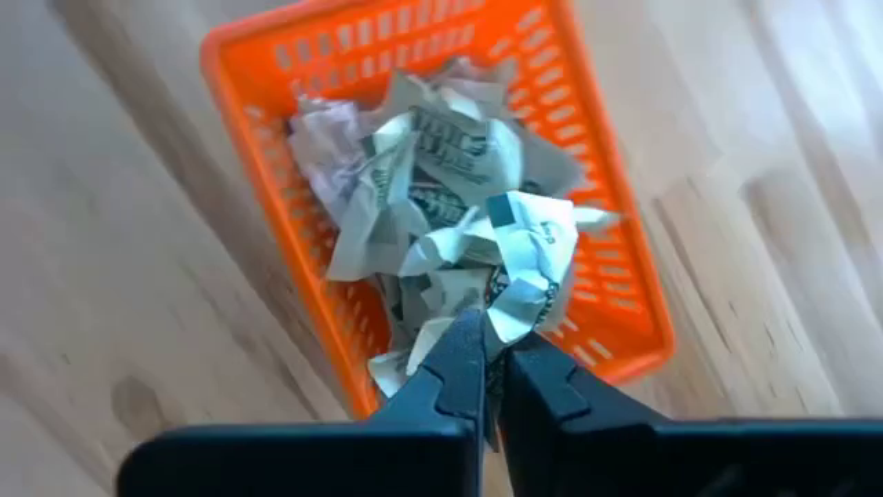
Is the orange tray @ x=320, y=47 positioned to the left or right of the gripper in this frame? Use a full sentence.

Relative to my fingers, the orange tray @ x=320, y=47 is on my left.

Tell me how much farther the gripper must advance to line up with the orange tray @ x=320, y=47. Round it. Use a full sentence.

The axial distance from the jaws to the orange tray @ x=320, y=47 is 3in.

